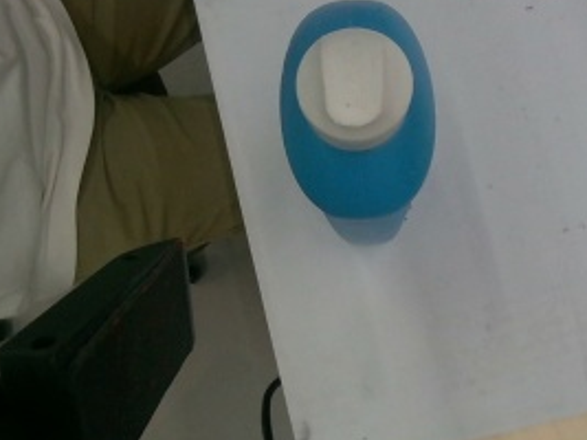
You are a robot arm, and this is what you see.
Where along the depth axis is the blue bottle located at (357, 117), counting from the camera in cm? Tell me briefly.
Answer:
Close to 12.2 cm.
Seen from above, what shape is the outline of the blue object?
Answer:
Oval
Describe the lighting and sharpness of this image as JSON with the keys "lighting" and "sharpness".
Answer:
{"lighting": "dim", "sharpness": "slightly soft"}
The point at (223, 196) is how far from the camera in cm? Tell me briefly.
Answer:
It's 46.8 cm away.
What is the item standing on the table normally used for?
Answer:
Holding and dispensing a liquid
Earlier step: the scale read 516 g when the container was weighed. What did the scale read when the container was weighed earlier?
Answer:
516 g
